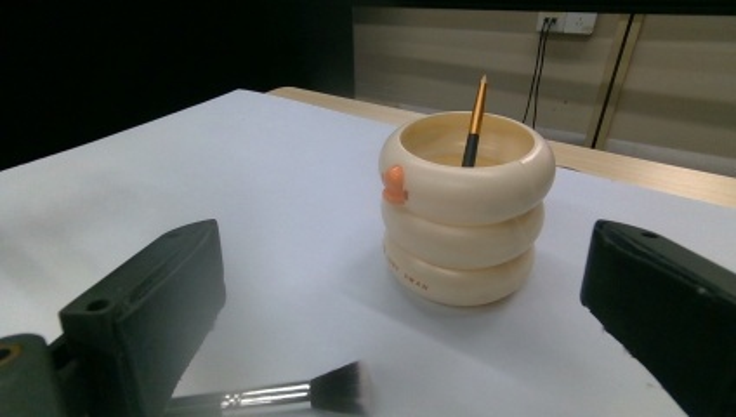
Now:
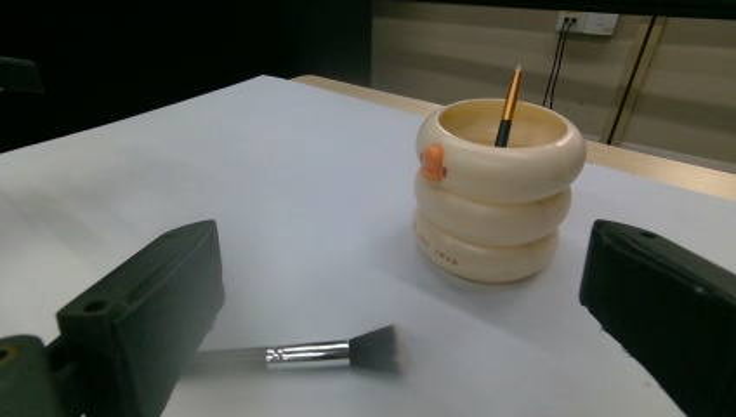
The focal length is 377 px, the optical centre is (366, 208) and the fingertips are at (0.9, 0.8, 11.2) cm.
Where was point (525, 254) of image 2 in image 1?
[498, 276]
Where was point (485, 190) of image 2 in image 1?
[450, 212]
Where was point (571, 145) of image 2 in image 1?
[538, 160]
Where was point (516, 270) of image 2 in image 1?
[490, 292]
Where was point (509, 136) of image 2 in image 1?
[477, 150]
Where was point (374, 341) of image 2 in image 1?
[335, 381]
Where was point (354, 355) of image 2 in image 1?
[316, 397]
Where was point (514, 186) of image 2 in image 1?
[480, 207]
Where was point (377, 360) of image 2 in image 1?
[339, 402]
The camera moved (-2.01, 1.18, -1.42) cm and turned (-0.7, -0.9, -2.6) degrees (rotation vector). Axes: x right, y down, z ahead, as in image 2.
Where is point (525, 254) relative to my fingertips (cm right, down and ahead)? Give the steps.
In image 1: (498, 276)
Lens distortion: small
Without the rotation = (498, 276) rotated by (0.7, 0.9, 2.6) degrees = (501, 278)
Shift in x = 501 − 525 = -24 px
Pixels from centre = 501 − 366 = 135 px
Depth = (focal length × move right − pixels from centre × move ahead) ÷ shift = (377 × (-2.01) − 135 × (-1.42)) ÷ (-24) = (-757.77 − (-191.7)) ÷ (-24) = -566.07 ÷ (-24) = 23.6 cm
Right of the camera = (x − centre x) × depth ÷ focal length = (525 − 366) × 23.6 ÷ 377 = 10.0 cm
Down from the camera = (y − centre y) × depth ÷ focal length = (254 − 208) × 23.6 ÷ 377 = 2.9 cm
From the fingertips = (right, down, depth) − fingertips = (10.0, 2.9, 23.6) − (0.9, 0.8, 11.2) = (9.1, 2.1, 12.4) cm
Between the fingers? no
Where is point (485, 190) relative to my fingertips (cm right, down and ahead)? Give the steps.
In image 1: (450, 212)
Lens distortion: small
Without the rotation = (450, 212) rotated by (0.7, 0.9, 2.6) degrees = (456, 211)
Shift in x = 456 − 485 = -29 px
Pixels from centre = 456 − 366 = 90 px
Depth = (focal length × move right − pixels from centre × move ahead) ÷ shift = (377 × (-2.01) − 90 × (-1.42)) ÷ (-29) = (-757.77 − (-127.8)) ÷ (-29) = -629.97 ÷ (-29) = 21.7 cm
Right of the camera = (x − centre x) × depth ÷ focal length = (485 − 366) × 21.7 ÷ 377 = 6.8 cm
Down from the camera = (y − centre y) × depth ÷ focal length = (190 − 208) × 21.7 ÷ 377 = -1.0 cm
From the fingertips = (right, down, depth) − fingertips = (6.8, -1.0, 21.7) − (0.9, 0.8, 11.2) = (5.9, -1.8, 10.5) cm
Between the fingers? no
